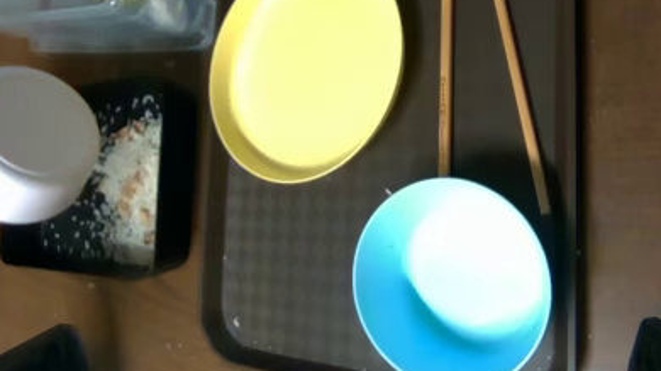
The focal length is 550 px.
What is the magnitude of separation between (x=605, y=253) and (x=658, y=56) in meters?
0.114

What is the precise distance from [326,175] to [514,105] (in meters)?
0.148

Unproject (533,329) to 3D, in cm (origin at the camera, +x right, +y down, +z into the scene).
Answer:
(11.2, 7.9, 30.2)

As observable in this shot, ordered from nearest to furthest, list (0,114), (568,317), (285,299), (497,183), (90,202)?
(568,317) < (497,183) < (0,114) < (285,299) < (90,202)

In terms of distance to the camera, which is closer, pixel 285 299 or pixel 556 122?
pixel 556 122

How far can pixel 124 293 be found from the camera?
1.801ft

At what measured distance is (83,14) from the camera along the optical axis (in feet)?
1.584

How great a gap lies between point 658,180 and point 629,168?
16 millimetres

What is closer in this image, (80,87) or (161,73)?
(161,73)

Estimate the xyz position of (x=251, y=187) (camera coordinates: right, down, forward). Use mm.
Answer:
(-65, 1, 462)

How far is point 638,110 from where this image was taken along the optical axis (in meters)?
0.303

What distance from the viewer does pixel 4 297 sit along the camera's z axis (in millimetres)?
681

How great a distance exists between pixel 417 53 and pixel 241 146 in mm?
165

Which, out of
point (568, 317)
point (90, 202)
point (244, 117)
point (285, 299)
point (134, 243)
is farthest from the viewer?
point (90, 202)

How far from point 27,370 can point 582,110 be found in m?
0.314

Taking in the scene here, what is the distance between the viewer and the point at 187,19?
506mm

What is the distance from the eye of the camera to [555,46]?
1.079ft

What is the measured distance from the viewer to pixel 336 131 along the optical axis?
0.415 metres

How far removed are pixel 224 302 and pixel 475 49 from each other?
0.287 m

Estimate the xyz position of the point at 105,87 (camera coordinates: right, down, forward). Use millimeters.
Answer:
(-231, -102, 570)

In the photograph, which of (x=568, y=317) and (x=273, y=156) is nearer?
(x=568, y=317)

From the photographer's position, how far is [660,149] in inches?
11.64

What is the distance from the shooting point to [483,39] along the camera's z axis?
35.5 centimetres
